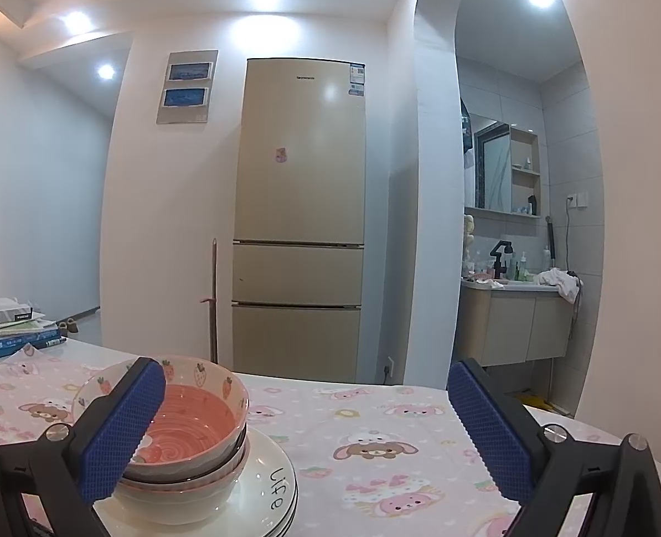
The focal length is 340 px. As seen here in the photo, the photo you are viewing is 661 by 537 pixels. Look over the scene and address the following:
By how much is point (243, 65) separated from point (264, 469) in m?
2.061

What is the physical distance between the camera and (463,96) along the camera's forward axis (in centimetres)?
190.3

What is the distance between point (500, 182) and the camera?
1.945m

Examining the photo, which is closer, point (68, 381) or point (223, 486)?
point (223, 486)

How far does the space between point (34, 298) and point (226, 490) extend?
3.228 metres

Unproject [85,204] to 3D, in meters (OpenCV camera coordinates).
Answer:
(-2.631, -0.689, 2.935)

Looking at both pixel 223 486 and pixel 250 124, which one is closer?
pixel 223 486

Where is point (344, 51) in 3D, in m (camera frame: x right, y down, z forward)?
(0.104, -1.329, 1.784)

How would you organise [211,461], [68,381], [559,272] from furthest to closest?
[559,272]
[68,381]
[211,461]

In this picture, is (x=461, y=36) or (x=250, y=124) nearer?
(x=250, y=124)

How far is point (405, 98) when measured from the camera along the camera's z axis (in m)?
1.579

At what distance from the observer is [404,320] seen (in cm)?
155.6

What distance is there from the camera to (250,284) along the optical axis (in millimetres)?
1312

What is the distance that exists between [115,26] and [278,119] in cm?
170.7

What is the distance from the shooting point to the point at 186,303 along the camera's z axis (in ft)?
5.695

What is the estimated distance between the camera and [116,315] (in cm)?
170.0

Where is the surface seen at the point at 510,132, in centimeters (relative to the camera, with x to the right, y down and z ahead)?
(122.1, -89.3, 191.9)

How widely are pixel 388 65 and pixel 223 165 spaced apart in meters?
1.181

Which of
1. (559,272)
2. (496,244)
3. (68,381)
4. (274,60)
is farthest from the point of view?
(496,244)

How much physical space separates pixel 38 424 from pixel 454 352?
1.731m

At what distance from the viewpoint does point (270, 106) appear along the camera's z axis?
4.176 feet

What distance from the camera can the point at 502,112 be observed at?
6.344 ft

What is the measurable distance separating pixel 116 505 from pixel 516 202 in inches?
91.98
